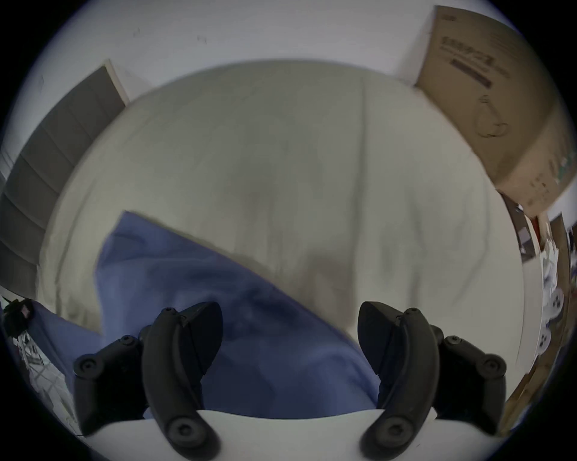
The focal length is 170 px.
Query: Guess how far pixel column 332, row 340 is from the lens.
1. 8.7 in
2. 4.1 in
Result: 2
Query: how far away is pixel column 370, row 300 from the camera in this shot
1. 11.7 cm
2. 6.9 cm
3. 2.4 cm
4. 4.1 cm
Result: 1
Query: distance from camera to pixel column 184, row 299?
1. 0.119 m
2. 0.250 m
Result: 1
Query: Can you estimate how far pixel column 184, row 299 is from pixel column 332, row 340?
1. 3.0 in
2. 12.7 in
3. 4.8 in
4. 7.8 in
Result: 3
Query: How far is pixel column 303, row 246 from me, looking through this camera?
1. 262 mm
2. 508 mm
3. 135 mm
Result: 3
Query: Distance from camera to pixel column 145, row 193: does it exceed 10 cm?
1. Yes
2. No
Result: 1
